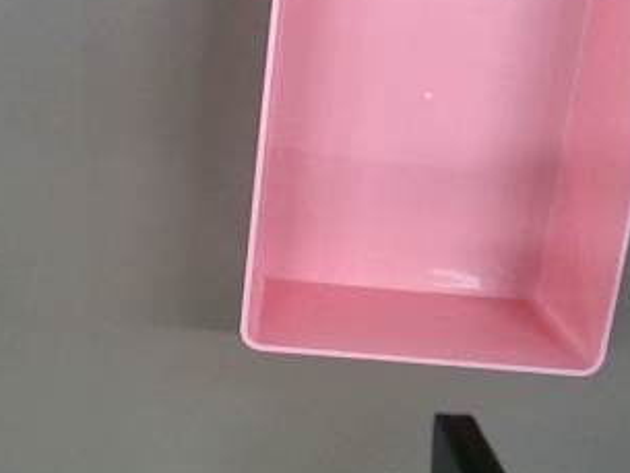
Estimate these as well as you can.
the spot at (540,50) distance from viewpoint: 57.8 cm
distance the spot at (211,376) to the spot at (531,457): 26.9 cm
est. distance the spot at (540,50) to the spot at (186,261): 30.4 cm
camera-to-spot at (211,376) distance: 64.3 cm
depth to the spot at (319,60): 56.9 cm
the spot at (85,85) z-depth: 56.2 cm
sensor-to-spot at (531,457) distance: 68.7 cm
